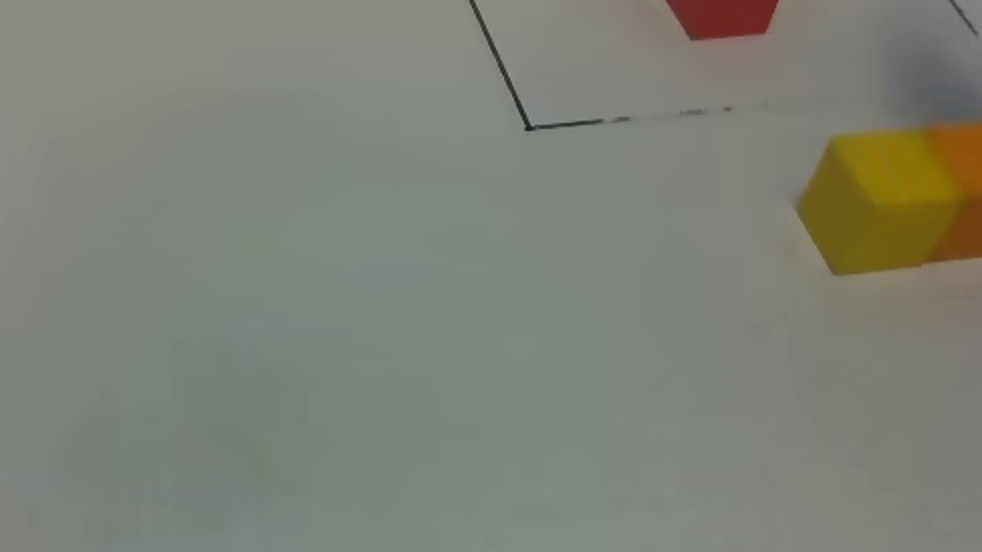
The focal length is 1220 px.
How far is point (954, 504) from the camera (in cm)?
42.9
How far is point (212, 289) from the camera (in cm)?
46.6
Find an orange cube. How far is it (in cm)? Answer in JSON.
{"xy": [968, 148], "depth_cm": 49.2}
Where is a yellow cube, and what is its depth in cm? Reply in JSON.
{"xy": [884, 202], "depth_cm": 47.4}
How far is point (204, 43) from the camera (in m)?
0.563
